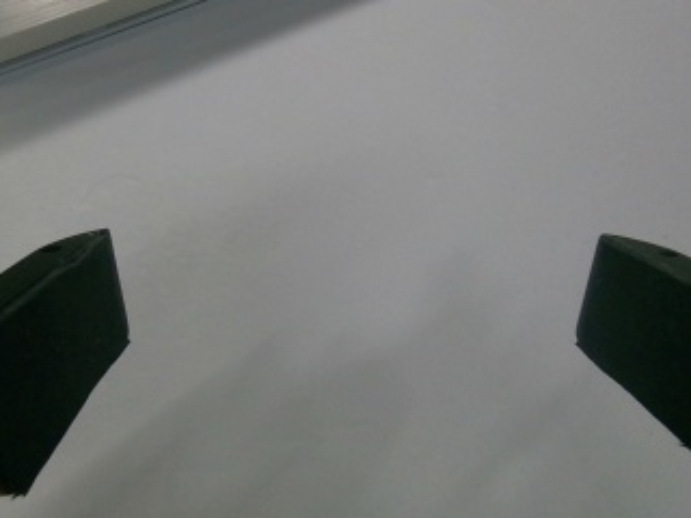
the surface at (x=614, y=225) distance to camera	17.0 centimeters
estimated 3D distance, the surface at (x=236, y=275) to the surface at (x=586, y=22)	22.0 centimeters
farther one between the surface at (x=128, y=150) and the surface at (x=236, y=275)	the surface at (x=128, y=150)
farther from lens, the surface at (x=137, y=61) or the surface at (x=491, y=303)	the surface at (x=137, y=61)
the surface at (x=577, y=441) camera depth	12.8 centimeters
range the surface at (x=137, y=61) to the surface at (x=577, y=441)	21.4 centimeters
